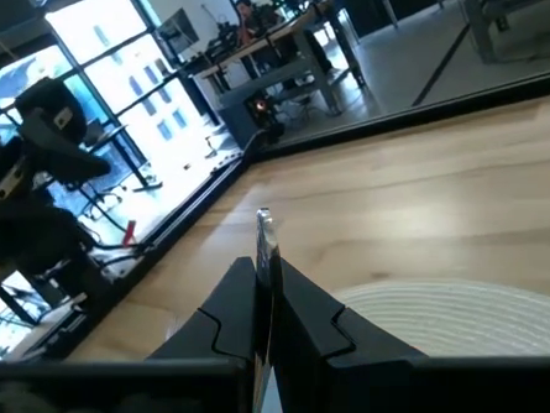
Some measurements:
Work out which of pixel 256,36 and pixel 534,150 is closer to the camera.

pixel 534,150

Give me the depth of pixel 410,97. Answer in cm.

298 cm

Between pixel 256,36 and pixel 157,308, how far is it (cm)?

341 cm

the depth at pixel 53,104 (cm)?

31 cm

